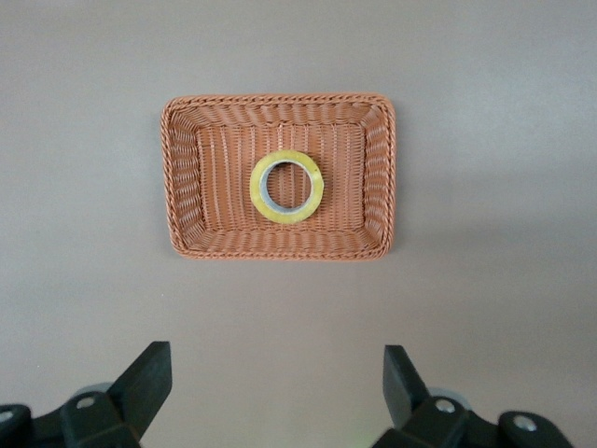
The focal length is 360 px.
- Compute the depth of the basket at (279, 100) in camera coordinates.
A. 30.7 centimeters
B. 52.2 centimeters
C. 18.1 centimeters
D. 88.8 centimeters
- B
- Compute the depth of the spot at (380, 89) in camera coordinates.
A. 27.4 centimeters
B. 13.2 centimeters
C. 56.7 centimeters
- C
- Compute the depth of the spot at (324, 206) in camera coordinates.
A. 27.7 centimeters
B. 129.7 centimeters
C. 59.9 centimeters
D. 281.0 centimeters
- C
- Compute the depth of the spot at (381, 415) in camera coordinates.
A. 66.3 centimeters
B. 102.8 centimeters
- A
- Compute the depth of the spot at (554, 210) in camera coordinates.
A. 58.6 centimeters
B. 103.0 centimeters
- A
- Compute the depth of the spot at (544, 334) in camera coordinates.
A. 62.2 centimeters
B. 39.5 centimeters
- A
